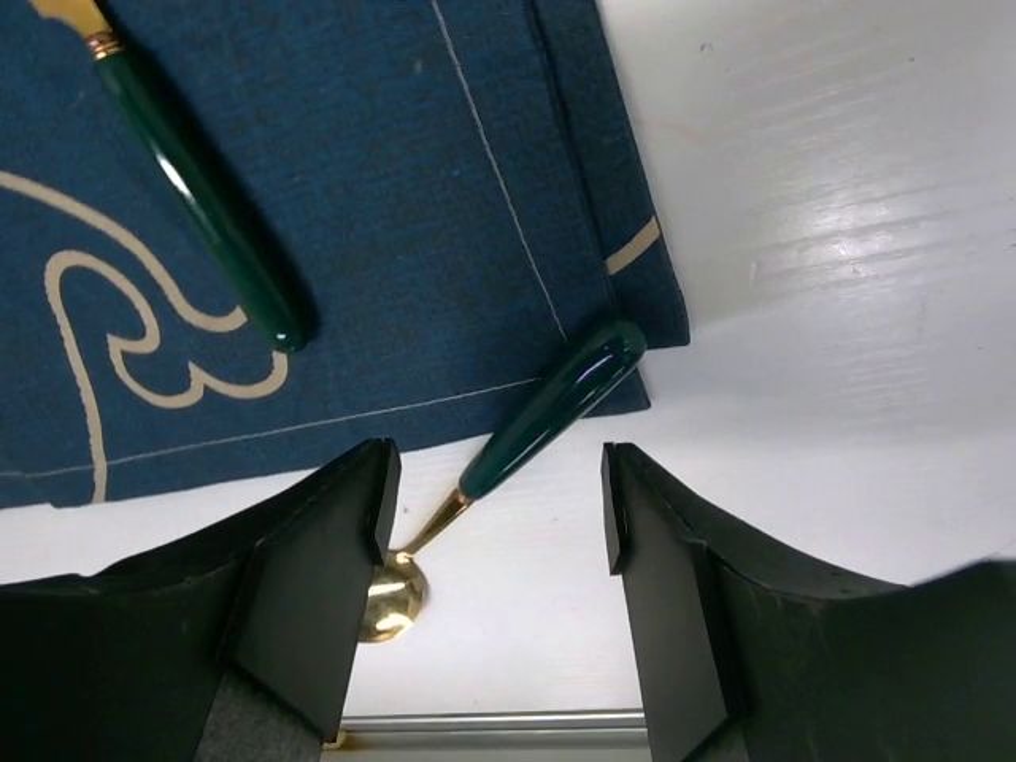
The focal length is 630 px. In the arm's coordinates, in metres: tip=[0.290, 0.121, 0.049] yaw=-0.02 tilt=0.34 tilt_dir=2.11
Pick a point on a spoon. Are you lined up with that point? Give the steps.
Spoon: pixel (550, 410)
Going straight down, the gripper lands at: (524, 377)
Offset right in the image ≈ 0.009 m
Offset up in the image ≈ -0.005 m
Image right, in the arm's axes = (cos(yaw), sin(yaw)) = (cos(-0.02), sin(-0.02)) = (1.000, -0.020)
Image up, in the arm's axes = (-sin(yaw), cos(yaw)) = (0.020, 1.000)
Move = offset right × image right + offset up × image up = 0.009 × (1.000, -0.020) + (-0.005) × (0.020, 1.000) = (0.009, -0.005) m
Goal = tip + move = (0.290, 0.121) + (0.009, -0.005) = (0.299, 0.116) m
Distance to move = √(0.009² + (-0.005)²) = 0.010 m
Lined up (within 0.02 m)? 0.010 < 0.02, so yes
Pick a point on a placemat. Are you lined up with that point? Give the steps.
Placemat: pixel (396, 189)
Going straight down, the gripper lands at: (524, 377)
Offset right in the image ≈ -0.031 m
Offset up in the image ≈ 0.052 m
Image right, in the arm's axes = (cos(yaw), sin(yaw)) = (cos(-0.02), sin(-0.02)) = (1.000, -0.020)
Image up, in the arm's axes = (-sin(yaw), cos(yaw)) = (0.020, 1.000)
Move = offset right × image right + offset up × image up = -0.031 × (1.000, -0.020) + 0.052 × (0.020, 1.000) = (-0.030, 0.053) m
Goal = tip + move = (0.290, 0.121) + (-0.030, 0.053) = (0.260, 0.174) m
Distance to move = √((-0.030)² + 0.053²) = 0.061 m
Lined up (within 0.02 m)? 0.061 ≥ 0.02, so no
